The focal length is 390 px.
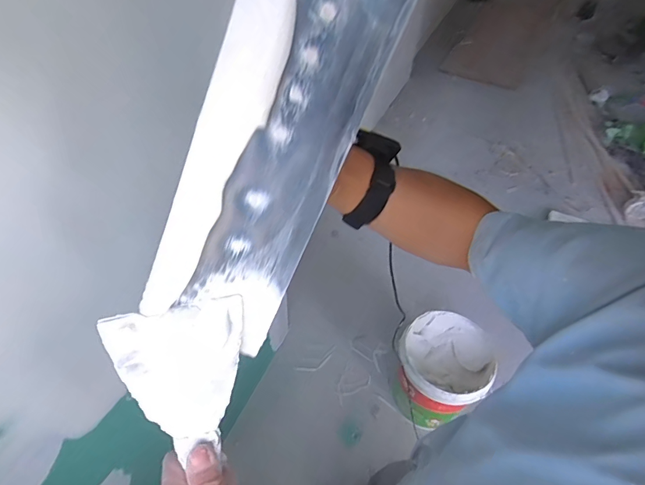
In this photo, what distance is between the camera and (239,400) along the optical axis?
1.502 m

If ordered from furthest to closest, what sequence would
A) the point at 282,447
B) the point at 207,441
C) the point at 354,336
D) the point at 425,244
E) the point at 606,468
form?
the point at 354,336, the point at 282,447, the point at 425,244, the point at 207,441, the point at 606,468

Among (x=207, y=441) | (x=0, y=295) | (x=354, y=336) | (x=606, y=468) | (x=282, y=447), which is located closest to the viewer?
(x=606, y=468)

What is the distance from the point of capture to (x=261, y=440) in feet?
4.778

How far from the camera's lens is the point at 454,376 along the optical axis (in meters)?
1.297

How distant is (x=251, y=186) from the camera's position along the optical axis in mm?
252

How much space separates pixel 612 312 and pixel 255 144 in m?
0.242

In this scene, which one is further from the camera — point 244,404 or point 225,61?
point 244,404

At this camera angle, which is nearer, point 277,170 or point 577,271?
point 277,170

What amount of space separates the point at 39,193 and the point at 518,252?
555mm

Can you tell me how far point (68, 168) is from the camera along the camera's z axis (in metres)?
0.506

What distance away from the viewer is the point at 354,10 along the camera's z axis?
22.2cm

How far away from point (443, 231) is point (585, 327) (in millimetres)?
185

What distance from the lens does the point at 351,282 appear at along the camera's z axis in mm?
1652

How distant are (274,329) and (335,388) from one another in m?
0.338

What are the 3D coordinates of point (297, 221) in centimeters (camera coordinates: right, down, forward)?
(-1.8, -1.5, 27.5)

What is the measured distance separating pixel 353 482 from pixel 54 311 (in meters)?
1.231

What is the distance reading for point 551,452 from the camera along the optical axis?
23.4 centimetres

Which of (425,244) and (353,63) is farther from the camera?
(425,244)

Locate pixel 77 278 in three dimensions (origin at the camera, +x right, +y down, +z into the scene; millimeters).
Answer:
(-341, 50, 543)

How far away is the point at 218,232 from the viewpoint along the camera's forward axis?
0.260m

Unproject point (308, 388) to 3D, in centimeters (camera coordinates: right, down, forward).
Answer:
(-5.7, 58.0, 155.4)

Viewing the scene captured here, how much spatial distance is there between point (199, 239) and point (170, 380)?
0.362 ft
